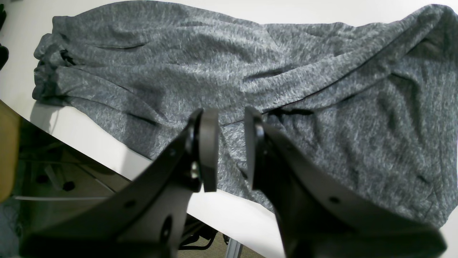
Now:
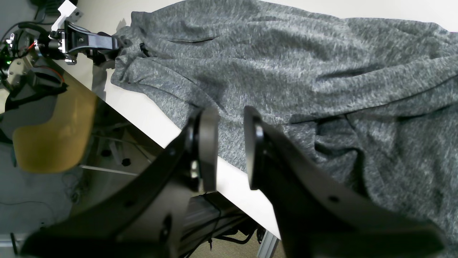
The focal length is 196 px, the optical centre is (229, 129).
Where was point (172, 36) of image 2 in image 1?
[100, 42]
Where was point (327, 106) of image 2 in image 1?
[257, 104]
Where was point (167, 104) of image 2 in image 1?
[102, 117]
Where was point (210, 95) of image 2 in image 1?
[148, 103]
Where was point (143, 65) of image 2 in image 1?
[67, 75]
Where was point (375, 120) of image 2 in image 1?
[298, 113]
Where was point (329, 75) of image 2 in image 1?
[254, 76]
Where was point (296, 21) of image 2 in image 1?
[220, 26]
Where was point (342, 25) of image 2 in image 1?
[262, 30]
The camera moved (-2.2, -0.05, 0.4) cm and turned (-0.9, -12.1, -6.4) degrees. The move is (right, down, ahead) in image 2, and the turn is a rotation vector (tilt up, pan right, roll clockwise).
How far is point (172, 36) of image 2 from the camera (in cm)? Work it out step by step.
In image 1: (100, 42)
Lens distortion: small
With the camera's turn undone = (100, 42) rotated by (0.9, 12.1, 6.4) degrees = (161, 37)
Disparity in x = 161 − 172 = -11 px
Pixels from centre = 161 − 229 = -68 px
Depth = (focal length × move right − pixels from centre × move ahead) ÷ disparity = (196 × (-2.2) − (-68) × 0.4) ÷ (-11) = (-431.2 − (-27.2)) ÷ (-11) = -404 ÷ (-11) = 36.7 cm
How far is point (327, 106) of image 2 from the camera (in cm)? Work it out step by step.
In image 1: (257, 104)
Lens distortion: small
With the camera's turn undone = (257, 104) rotated by (0.9, 12.1, 6.4) degrees = (304, 105)
Disparity in x = 304 − 327 = -23 px
Pixels from centre = 304 − 229 = 75 px
Depth = (focal length × move right − pixels from centre × move ahead) ÷ disparity = (196 × (-2.2) − 75 × 0.4) ÷ (-23) = (-431.2 − 30) ÷ (-23) = -461.2 ÷ (-23) = 20.1 cm
